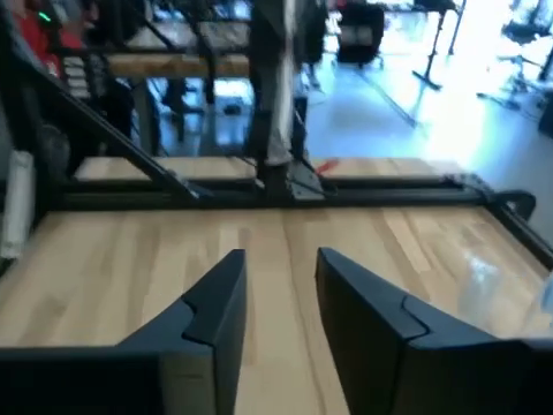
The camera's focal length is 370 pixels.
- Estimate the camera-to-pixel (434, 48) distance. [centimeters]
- around 418 cm
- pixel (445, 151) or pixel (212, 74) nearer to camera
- pixel (212, 74)
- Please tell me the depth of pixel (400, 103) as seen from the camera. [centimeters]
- around 346 cm
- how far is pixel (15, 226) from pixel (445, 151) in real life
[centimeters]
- around 271 cm
